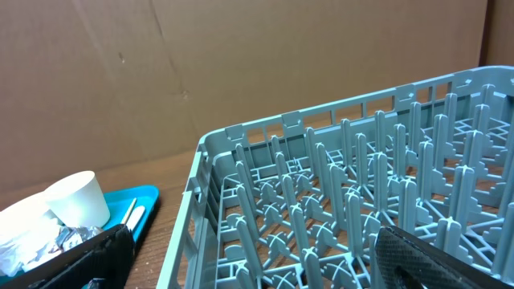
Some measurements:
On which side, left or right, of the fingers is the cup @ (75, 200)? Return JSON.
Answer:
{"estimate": "left"}
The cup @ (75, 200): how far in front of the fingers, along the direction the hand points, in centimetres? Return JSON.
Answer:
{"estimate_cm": 24.6}
